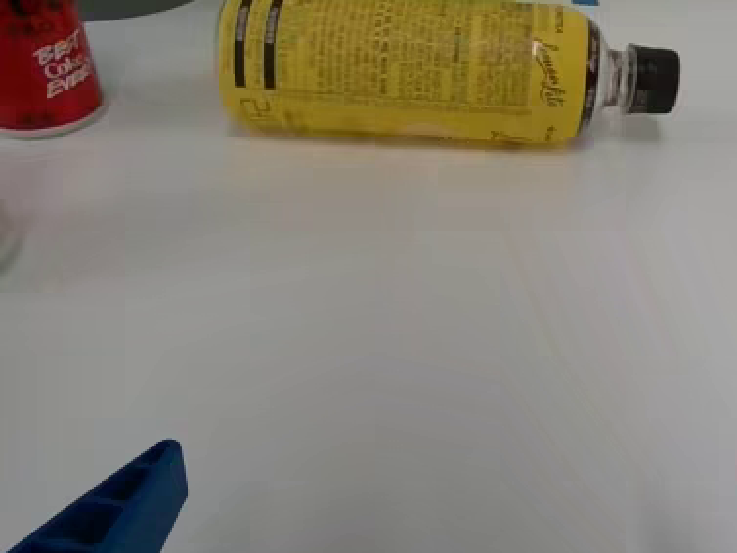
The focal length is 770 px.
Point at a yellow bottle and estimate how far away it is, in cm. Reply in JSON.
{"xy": [440, 67], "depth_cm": 32.9}
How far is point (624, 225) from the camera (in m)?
0.32
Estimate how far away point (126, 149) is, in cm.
35.1
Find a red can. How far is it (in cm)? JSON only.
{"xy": [42, 30], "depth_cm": 33.1}
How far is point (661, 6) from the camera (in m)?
0.53
